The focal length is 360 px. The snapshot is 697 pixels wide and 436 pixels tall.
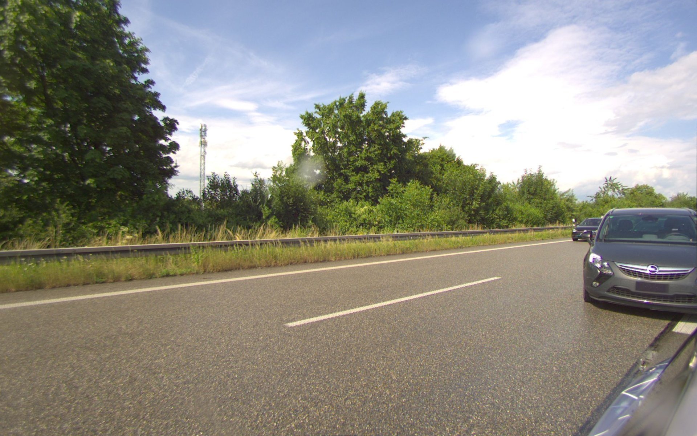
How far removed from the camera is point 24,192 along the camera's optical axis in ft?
31.8

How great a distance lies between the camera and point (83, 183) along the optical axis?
10.4m

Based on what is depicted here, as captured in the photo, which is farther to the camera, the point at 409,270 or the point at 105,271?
the point at 409,270

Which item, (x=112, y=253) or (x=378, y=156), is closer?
(x=112, y=253)

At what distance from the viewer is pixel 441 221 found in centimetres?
2051

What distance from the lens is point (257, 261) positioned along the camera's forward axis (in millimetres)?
10465

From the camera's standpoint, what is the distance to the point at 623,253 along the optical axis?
18.2 feet

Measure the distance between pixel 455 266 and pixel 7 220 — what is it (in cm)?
1215

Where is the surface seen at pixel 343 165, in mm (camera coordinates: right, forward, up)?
(-22, 25222, 3227)

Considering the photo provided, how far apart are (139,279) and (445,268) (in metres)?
7.74

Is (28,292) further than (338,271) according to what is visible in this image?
No

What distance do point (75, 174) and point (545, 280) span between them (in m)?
12.9

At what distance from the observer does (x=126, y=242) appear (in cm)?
1055

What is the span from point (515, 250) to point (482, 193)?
37.6 ft

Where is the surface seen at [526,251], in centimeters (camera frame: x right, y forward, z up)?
(753, 1489, -148)

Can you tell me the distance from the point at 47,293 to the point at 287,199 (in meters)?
9.03

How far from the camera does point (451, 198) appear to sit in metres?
25.0

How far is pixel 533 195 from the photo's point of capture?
33128 millimetres

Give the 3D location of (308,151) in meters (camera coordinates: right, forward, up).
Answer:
(-2.69, 26.94, 4.47)

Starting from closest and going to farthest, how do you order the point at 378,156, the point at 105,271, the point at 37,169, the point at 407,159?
the point at 105,271
the point at 37,169
the point at 378,156
the point at 407,159

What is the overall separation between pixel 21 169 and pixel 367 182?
1758 centimetres

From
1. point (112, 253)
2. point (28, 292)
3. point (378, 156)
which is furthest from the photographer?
point (378, 156)

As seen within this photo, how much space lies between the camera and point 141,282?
26.2ft
